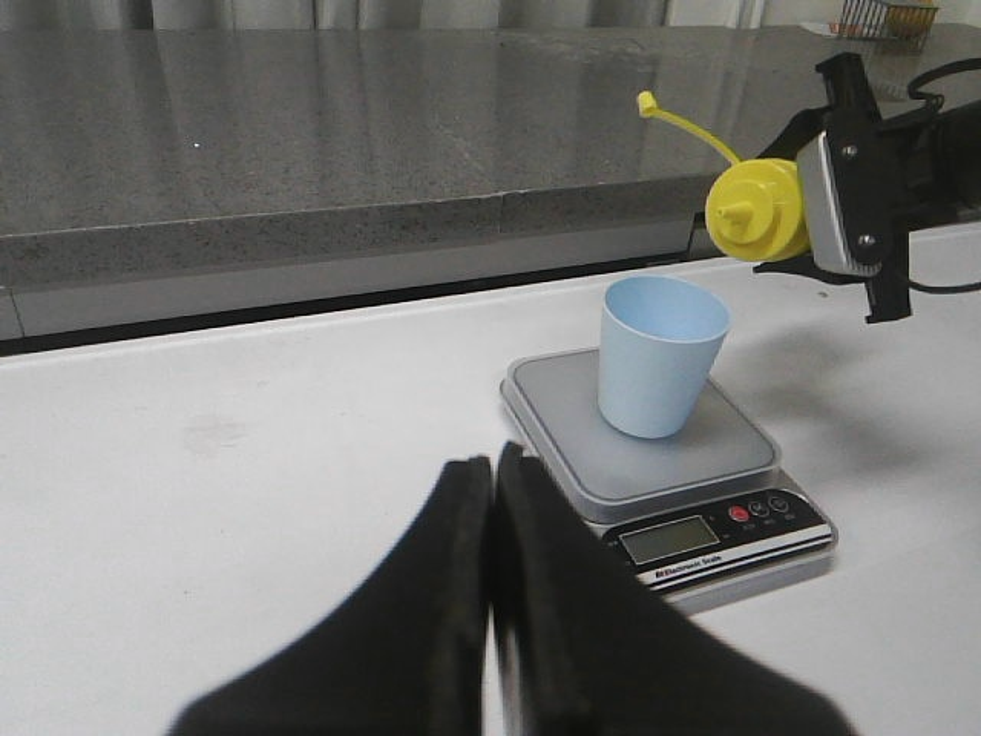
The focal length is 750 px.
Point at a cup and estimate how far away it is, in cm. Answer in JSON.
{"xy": [666, 325], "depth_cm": 48.1}
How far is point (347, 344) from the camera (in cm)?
60.1
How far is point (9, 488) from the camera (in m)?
0.452
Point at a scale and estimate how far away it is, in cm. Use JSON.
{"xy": [696, 506], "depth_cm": 44.9}
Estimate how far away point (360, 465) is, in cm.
48.8
